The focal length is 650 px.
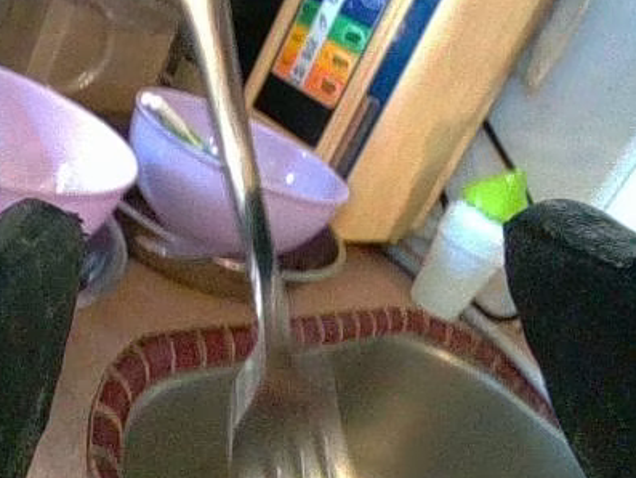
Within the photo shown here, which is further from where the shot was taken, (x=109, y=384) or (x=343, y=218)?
(x=343, y=218)

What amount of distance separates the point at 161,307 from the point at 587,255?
0.257 m

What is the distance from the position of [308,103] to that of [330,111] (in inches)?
0.81

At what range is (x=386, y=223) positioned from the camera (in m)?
0.493

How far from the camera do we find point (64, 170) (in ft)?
0.922

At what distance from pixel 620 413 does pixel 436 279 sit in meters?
0.396

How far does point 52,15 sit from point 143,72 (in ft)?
0.264

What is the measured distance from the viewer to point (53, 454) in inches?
8.18

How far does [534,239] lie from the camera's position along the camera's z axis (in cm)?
9.6

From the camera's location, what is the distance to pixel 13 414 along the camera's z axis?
7.2cm

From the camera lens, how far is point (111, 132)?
299 mm

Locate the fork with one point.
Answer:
(284, 417)

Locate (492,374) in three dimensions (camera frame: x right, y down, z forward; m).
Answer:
(0.117, 0.091, 0.463)

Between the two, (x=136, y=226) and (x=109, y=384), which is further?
(x=136, y=226)

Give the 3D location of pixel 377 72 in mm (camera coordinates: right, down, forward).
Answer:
(39, -112, 433)

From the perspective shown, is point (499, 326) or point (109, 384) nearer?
point (109, 384)

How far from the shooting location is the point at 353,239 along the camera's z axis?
1.565 ft

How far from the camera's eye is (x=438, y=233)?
0.474 m
